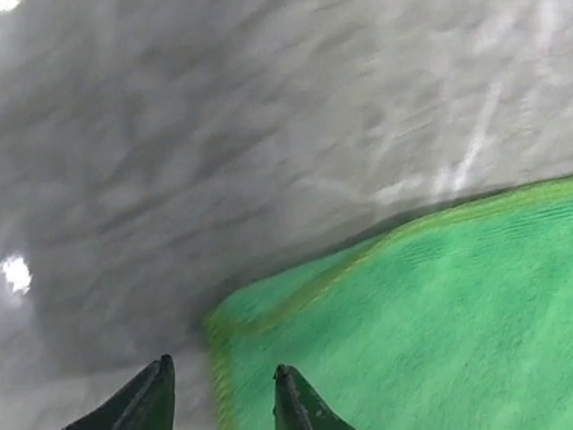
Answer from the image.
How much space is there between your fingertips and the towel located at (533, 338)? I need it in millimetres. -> 102mm
